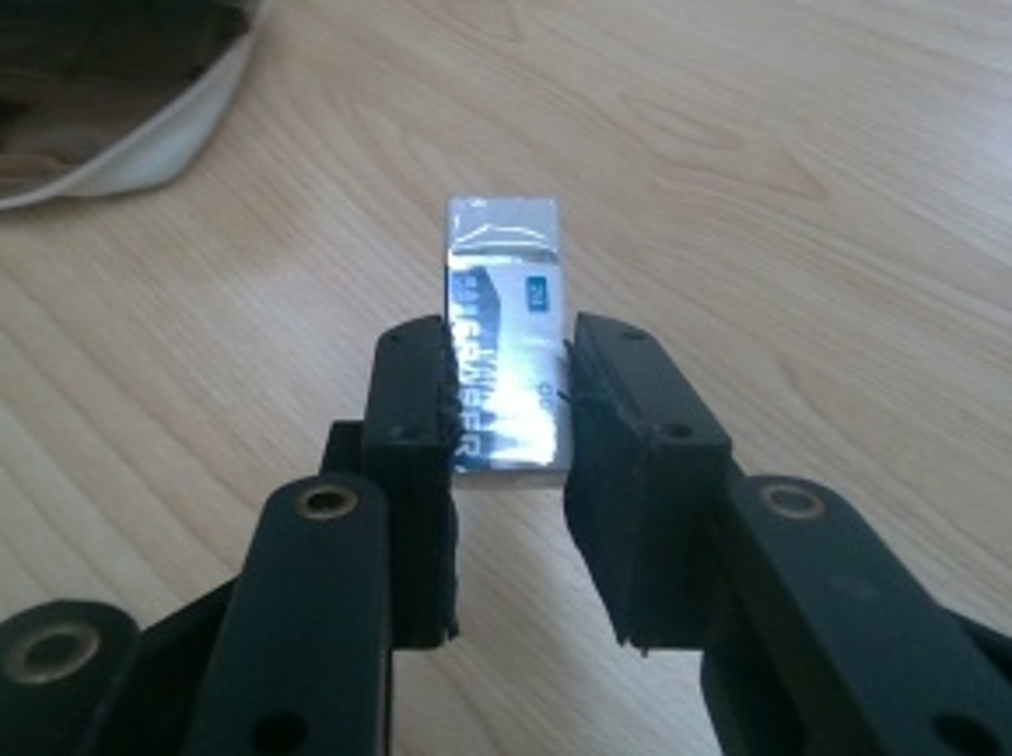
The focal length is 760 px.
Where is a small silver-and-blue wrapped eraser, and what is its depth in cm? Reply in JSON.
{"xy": [506, 337], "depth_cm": 9.2}
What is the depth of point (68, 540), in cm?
16.3
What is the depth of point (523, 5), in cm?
23.9
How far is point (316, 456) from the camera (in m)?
0.168
